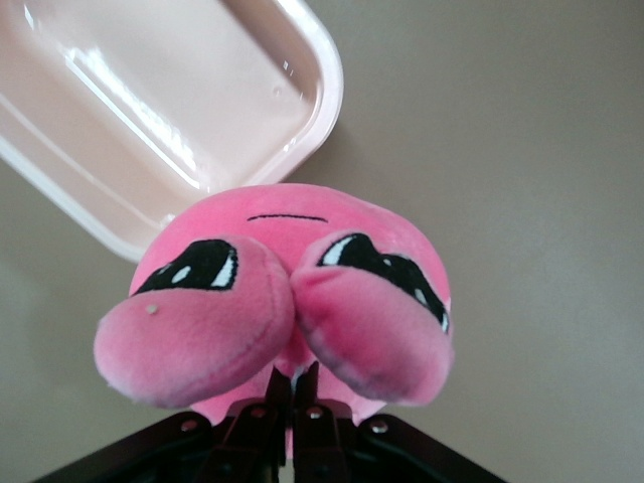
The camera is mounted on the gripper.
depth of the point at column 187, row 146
Maybe 427 millimetres.
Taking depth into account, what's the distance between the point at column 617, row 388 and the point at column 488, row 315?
224 millimetres or so.
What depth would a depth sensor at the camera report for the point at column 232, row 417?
It's about 119 millimetres away.
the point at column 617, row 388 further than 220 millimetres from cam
Yes.
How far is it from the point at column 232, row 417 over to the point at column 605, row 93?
Close to 489 millimetres.
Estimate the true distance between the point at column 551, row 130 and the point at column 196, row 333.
Around 453 millimetres.
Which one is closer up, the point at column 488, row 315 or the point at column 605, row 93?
The point at column 605, row 93 sits closer.
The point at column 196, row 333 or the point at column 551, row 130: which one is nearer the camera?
Should be the point at column 196, row 333.
